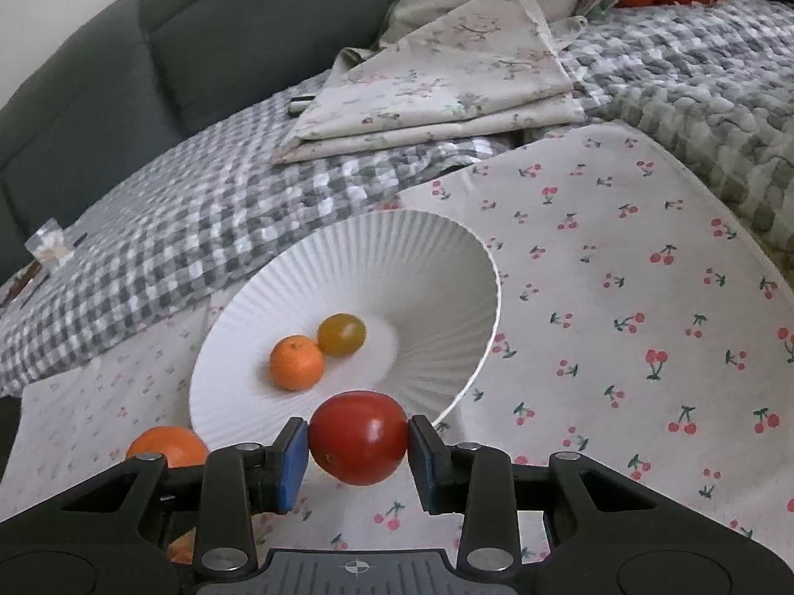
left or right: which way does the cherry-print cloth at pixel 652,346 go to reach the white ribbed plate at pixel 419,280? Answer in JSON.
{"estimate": "left"}
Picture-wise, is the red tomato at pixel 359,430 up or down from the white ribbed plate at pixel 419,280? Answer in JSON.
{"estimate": "down"}
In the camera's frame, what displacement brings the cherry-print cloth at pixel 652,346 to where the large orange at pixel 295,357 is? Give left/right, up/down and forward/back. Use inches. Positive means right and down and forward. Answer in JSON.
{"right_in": -7.7, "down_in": 0.4, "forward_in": 3.4}
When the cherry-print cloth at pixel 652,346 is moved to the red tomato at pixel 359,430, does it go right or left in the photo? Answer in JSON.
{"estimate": "left"}
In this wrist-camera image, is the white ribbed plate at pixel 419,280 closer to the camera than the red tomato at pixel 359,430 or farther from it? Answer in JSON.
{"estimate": "farther"}
